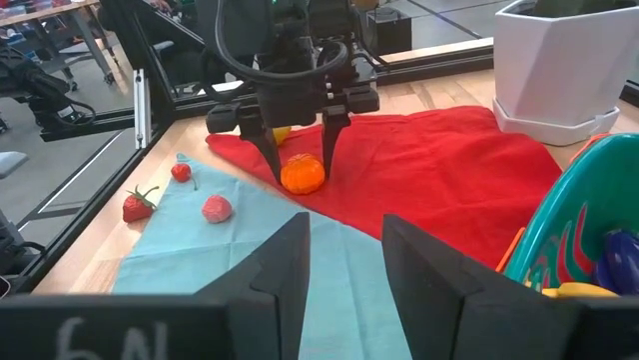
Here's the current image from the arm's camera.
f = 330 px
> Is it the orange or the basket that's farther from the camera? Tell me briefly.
The orange, it's more distant.
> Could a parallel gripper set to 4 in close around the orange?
Yes
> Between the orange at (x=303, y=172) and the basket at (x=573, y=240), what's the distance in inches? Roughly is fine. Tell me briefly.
~10 in
